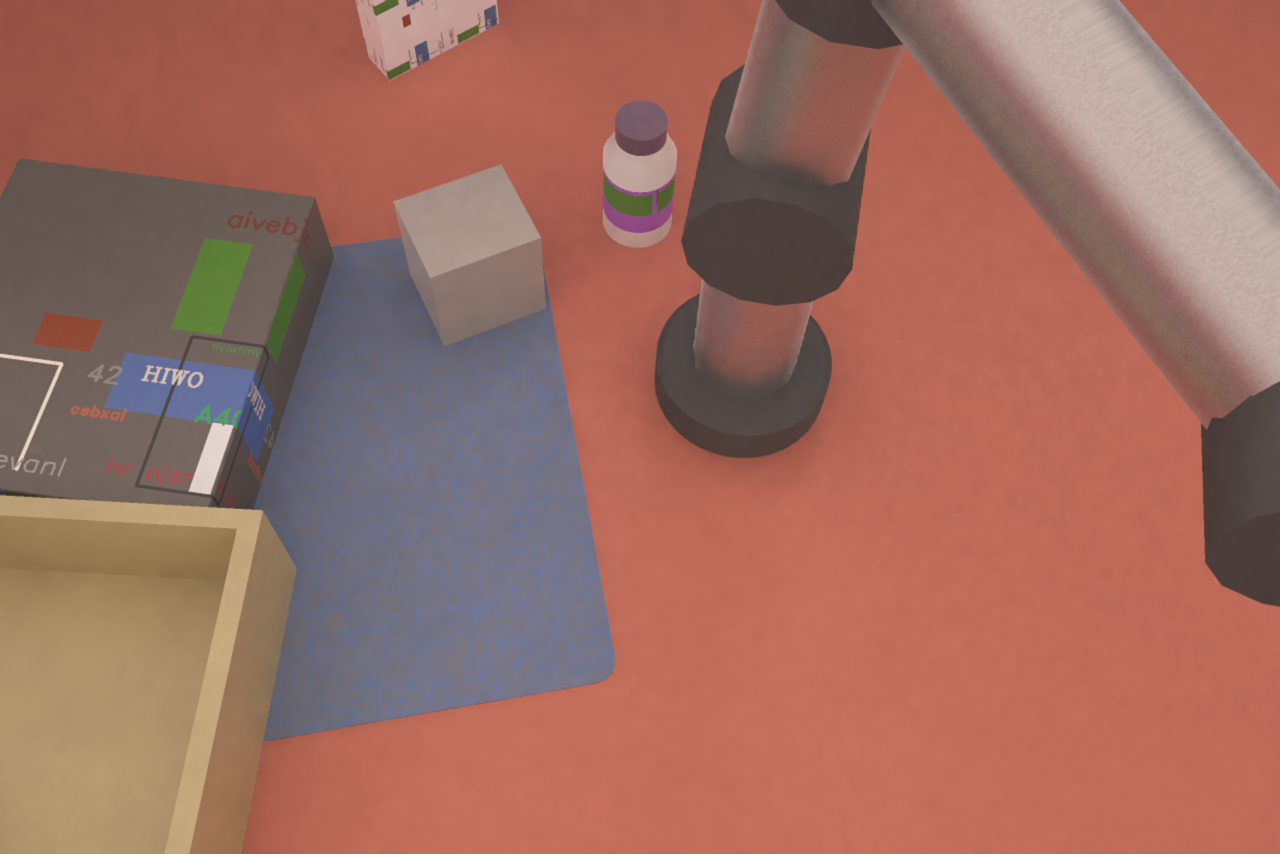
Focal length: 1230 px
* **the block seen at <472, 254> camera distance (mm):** 670
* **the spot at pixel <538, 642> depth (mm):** 640
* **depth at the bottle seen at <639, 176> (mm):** 706
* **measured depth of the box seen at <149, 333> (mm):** 653
